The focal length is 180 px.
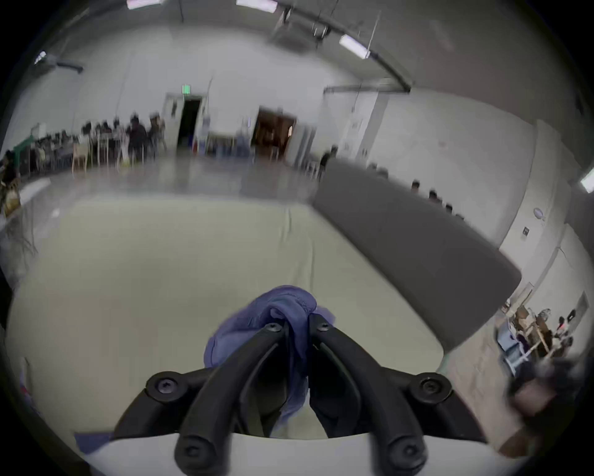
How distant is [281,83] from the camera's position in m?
4.714

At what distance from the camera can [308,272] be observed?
2.587ft

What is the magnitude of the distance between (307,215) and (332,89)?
7.208 m

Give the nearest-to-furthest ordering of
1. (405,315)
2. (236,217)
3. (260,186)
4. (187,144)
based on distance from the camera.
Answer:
1. (405,315)
2. (236,217)
3. (260,186)
4. (187,144)

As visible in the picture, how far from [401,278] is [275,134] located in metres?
6.797

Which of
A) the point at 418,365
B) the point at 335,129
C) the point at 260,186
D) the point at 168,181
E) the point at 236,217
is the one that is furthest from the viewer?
the point at 335,129

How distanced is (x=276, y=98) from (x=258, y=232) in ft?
21.350

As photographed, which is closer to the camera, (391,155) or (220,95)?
(220,95)

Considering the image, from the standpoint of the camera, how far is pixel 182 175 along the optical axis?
3038 millimetres

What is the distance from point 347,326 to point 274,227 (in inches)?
27.97

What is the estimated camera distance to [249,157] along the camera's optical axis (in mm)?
5601

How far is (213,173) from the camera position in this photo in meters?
3.613

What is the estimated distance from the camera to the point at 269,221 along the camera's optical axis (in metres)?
1.116

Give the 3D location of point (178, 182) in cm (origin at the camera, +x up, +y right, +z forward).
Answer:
(106.0, -222.0, 270.6)

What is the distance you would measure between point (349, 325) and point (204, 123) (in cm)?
673.0

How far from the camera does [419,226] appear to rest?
2.412 feet

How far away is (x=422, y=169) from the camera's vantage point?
4691 mm

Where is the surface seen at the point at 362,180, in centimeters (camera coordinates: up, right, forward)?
(37.4, 41.8, 103.8)

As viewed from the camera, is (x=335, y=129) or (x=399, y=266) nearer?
(x=399, y=266)

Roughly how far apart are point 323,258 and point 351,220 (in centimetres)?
38.7

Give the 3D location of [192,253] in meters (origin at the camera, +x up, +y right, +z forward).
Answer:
(-0.063, -0.456, 0.677)

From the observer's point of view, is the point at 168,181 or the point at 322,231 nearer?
the point at 322,231

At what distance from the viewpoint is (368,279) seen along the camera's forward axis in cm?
85.7
